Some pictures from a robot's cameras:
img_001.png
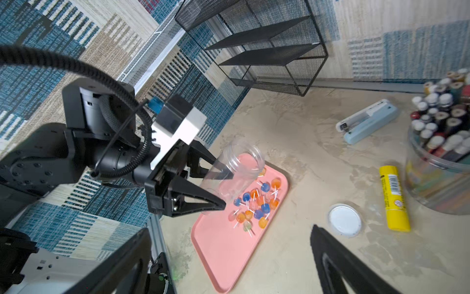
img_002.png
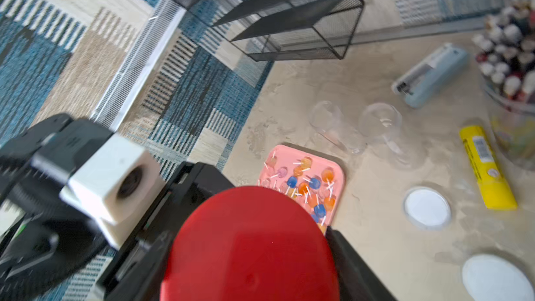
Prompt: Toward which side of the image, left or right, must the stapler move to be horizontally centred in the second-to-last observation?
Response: left

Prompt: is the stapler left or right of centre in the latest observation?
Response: right

